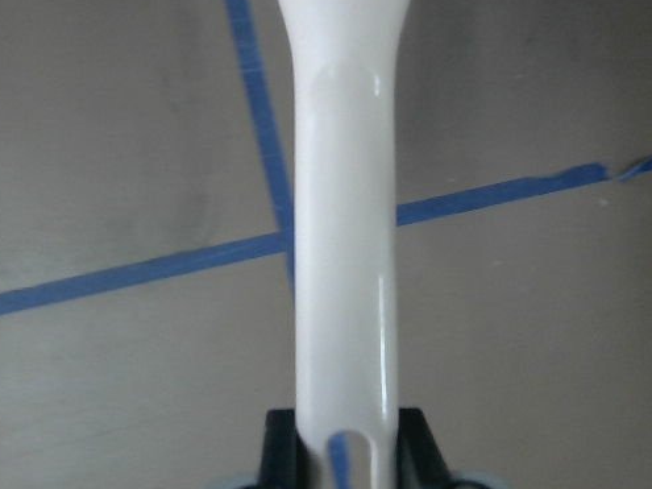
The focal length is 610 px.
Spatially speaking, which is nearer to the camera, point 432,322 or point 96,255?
point 96,255

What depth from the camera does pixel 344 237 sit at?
0.460 feet

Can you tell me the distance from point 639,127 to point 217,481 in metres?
0.267

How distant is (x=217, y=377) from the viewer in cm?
29.1

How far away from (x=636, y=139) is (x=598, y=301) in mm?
82

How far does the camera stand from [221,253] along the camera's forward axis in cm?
27.7

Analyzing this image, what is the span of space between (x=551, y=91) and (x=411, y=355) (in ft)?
0.463

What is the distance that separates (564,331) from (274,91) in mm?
187

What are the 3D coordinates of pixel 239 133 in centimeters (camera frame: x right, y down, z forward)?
(-3.8, -4.9, 26.5)

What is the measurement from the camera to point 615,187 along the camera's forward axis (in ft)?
0.980

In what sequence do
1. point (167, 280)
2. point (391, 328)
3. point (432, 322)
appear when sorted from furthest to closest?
point (432, 322) > point (167, 280) > point (391, 328)

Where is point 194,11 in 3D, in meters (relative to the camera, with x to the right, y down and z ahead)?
(-0.055, -0.098, 0.250)

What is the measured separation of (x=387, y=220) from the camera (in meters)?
0.143

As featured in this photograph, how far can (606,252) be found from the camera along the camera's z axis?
1.005 feet

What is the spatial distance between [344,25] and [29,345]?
21.8 cm

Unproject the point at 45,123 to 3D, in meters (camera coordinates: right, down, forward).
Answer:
(-0.119, -0.051, 0.252)

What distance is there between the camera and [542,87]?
0.922 feet

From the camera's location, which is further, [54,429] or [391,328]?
[54,429]

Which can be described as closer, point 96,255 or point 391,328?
point 391,328

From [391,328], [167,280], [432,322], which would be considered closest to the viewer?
[391,328]

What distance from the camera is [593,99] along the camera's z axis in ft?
0.938

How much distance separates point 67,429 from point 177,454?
53 mm

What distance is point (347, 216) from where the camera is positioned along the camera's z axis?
140 millimetres
